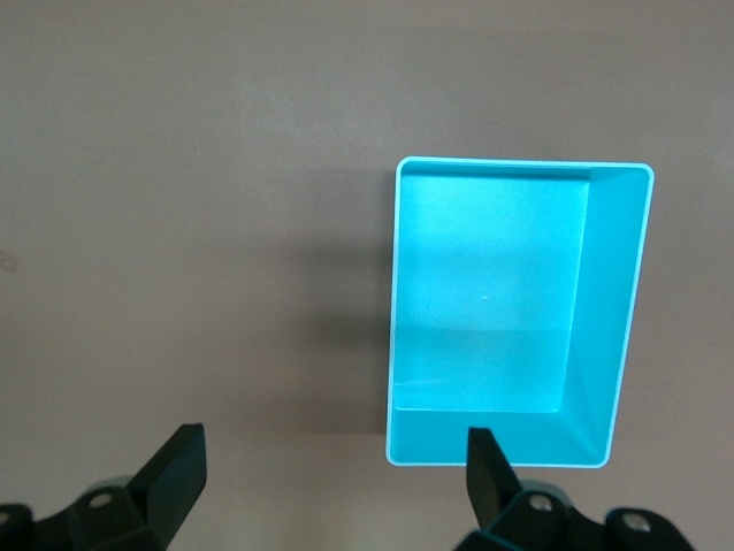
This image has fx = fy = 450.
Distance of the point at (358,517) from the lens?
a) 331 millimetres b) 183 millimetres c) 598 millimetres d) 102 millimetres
c
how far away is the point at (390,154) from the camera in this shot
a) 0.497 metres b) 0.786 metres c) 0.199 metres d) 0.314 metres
a
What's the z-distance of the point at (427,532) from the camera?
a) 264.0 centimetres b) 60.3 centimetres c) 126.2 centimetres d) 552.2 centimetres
b
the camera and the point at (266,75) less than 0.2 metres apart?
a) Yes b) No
b
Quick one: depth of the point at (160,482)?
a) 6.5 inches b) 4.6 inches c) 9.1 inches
b
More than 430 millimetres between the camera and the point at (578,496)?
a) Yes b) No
a
